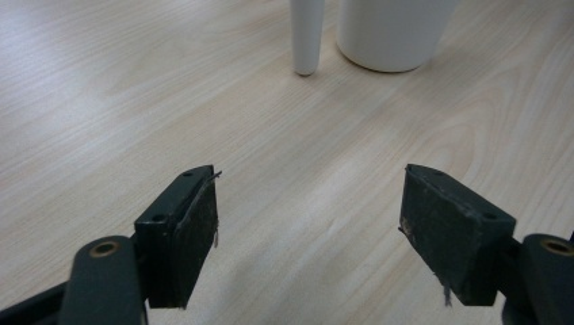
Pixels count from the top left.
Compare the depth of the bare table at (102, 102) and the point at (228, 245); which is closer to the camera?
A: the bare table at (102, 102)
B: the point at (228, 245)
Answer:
B: the point at (228, 245)
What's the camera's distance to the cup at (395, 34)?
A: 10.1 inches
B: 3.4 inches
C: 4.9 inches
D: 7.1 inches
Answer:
D: 7.1 inches
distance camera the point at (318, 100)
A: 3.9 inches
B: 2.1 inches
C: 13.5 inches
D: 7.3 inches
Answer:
D: 7.3 inches
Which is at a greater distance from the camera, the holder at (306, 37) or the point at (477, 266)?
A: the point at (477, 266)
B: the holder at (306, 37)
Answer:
B: the holder at (306, 37)
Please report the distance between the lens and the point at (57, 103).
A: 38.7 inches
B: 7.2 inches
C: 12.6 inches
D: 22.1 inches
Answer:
B: 7.2 inches
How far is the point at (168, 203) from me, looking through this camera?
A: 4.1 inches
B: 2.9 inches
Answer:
B: 2.9 inches
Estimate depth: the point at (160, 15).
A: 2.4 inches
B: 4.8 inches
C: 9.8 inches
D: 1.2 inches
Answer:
C: 9.8 inches
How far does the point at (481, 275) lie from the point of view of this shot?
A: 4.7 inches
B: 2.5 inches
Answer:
B: 2.5 inches
